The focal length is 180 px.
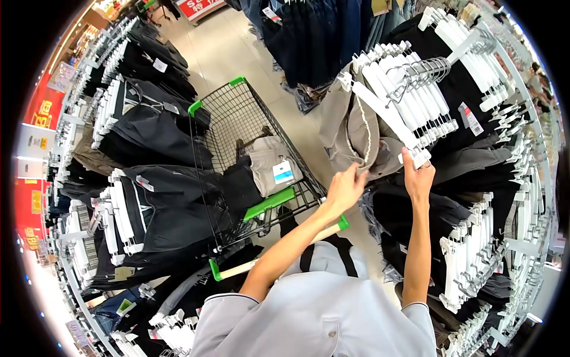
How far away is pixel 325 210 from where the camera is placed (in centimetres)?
42.1

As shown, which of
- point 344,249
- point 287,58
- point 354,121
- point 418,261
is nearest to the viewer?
point 418,261

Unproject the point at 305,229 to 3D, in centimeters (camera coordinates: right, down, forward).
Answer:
(2.8, 9.2, 42.2)

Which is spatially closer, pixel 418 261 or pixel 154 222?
pixel 418 261

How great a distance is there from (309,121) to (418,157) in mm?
1341

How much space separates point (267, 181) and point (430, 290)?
0.89 meters

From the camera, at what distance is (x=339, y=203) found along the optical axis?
0.42 metres

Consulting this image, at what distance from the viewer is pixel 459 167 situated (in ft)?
1.25

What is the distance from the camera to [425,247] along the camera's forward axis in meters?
0.34

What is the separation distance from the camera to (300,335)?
0.646ft

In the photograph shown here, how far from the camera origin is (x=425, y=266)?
33.0cm

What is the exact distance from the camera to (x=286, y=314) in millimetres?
244

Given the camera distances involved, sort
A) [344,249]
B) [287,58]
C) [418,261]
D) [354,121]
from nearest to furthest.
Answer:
[418,261], [354,121], [344,249], [287,58]

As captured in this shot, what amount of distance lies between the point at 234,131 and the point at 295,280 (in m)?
1.02

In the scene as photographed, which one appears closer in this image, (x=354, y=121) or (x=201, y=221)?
(x=354, y=121)

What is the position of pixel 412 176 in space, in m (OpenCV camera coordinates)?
(0.262, -0.030, 0.338)

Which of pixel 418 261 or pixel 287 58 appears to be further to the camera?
pixel 287 58

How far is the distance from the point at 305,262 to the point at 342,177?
0.822ft

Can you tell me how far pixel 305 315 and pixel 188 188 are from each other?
2.472 feet

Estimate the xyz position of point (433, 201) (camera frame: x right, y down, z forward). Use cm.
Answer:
(47.6, 3.9, 48.2)

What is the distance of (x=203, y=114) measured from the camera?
37.13 inches

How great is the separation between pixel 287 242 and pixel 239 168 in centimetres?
61.1

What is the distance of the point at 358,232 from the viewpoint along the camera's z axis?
4.843ft
